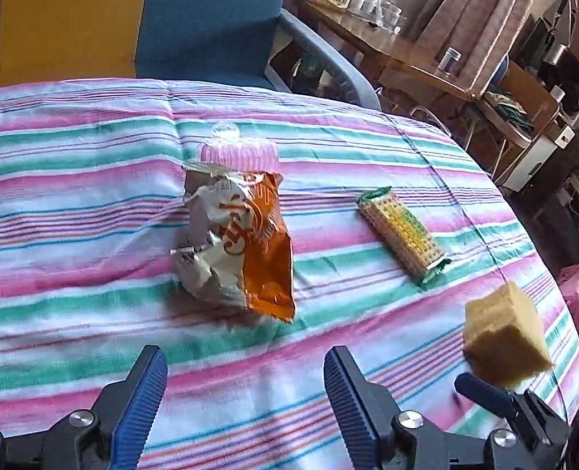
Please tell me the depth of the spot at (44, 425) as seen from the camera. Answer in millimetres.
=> That's 121 millimetres.
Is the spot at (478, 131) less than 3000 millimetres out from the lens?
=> yes
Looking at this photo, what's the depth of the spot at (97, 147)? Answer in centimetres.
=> The depth is 25.8 centimetres.
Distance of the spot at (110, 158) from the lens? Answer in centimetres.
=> Somewhere near 25.5 centimetres.
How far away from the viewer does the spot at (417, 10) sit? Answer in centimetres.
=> The spot at (417, 10) sits about 121.3 centimetres away.
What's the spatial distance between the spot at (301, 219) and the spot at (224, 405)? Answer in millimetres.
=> Looks like 171 millimetres.
